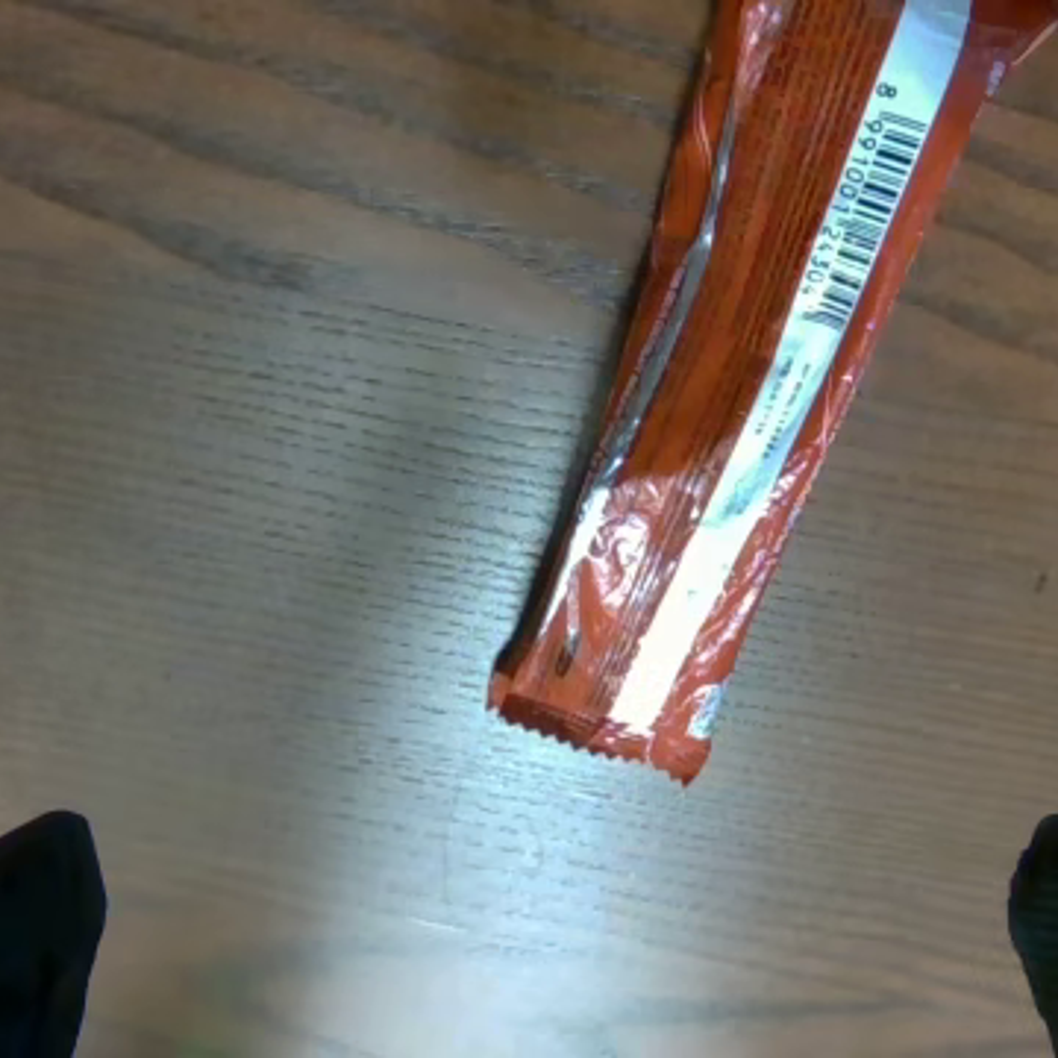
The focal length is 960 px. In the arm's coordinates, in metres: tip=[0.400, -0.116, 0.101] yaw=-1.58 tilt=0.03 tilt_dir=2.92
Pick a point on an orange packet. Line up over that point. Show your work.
Orange packet: pixel (844, 86)
Going straight down, the gripper lands at: (553, 438)
Offset right in the image ≈ 0.041 m
Offset up in the image ≈ 0.067 m
Image right, in the arm's axes = (cos(yaw), sin(yaw)) = (cos(-1.58), sin(-1.58)) = (-0.009, -1.000)
Image up, in the arm's axes = (-sin(yaw), cos(yaw)) = (1.000, -0.009)
Move = offset right × image right + offset up × image up = 0.041 × (-0.009, -1.000) + 0.067 × (1.000, -0.009) = (0.067, -0.042) m
New position = tip + move = (0.400, -0.116) + (0.067, -0.042) = (0.467, -0.158) m
Length of the move = √(0.067² + (-0.042)²) = 0.079 m
Lined up already (within 0.02 m)? 0.079 ≥ 0.02, so no
